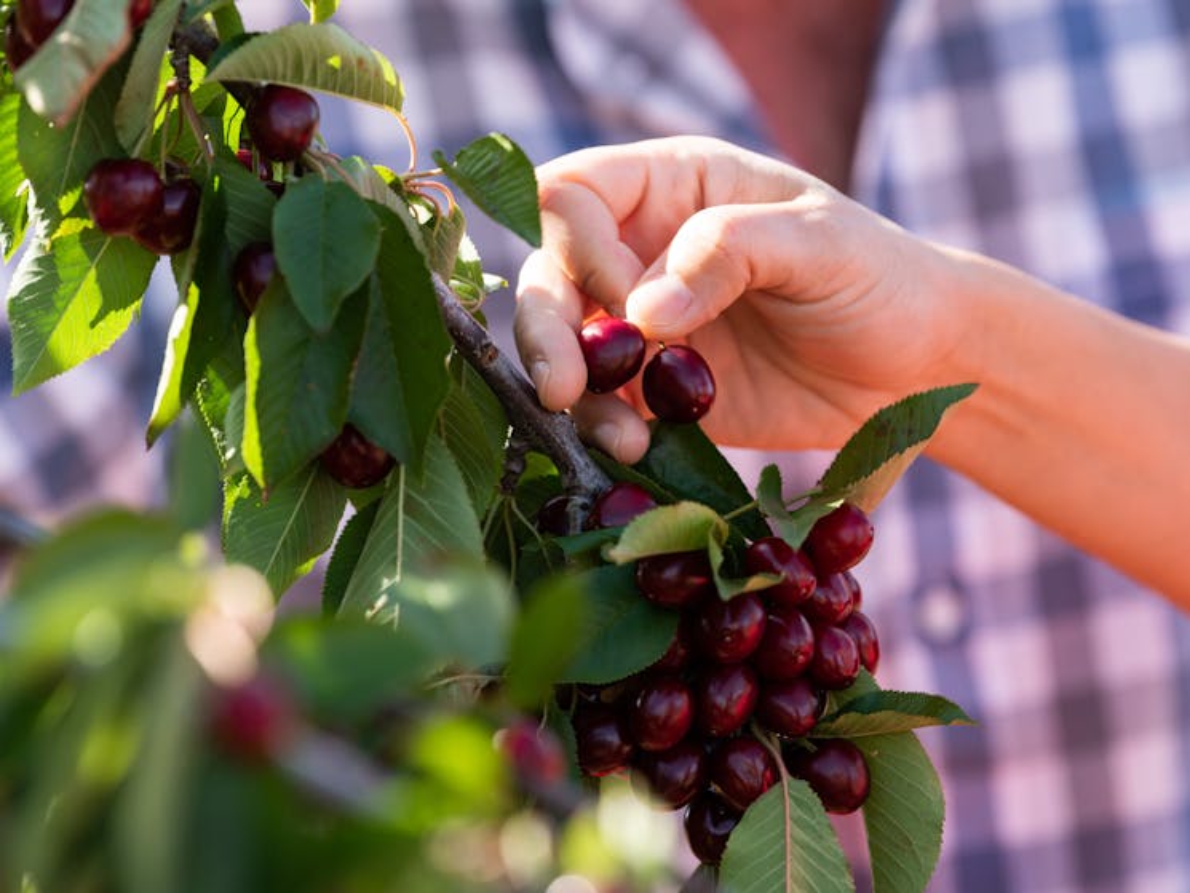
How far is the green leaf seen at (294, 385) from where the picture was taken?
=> ~66.5 centimeters
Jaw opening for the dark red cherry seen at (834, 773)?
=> ~2.0 centimeters
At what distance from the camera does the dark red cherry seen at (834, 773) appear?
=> ~73.4 centimeters
